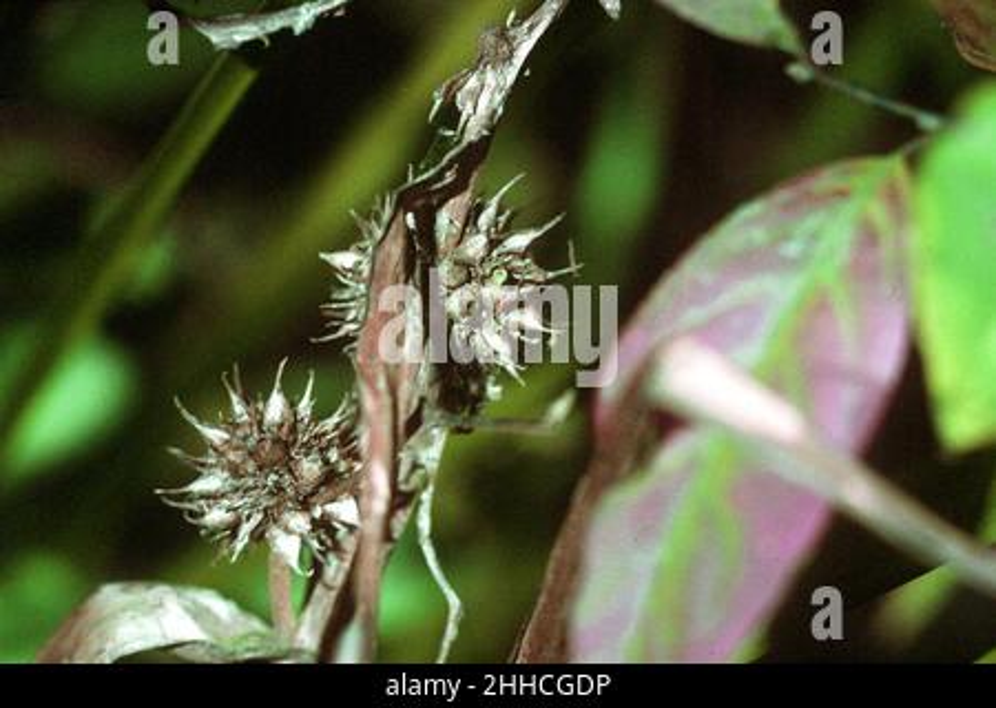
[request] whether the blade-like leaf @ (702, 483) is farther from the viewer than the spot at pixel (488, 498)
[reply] No
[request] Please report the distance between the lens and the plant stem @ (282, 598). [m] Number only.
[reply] 0.123
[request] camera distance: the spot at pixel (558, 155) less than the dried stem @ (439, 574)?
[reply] No
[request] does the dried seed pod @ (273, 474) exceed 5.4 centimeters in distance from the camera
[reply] Yes
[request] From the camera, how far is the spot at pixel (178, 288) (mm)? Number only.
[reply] 161
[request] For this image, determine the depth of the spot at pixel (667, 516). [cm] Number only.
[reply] 10.4
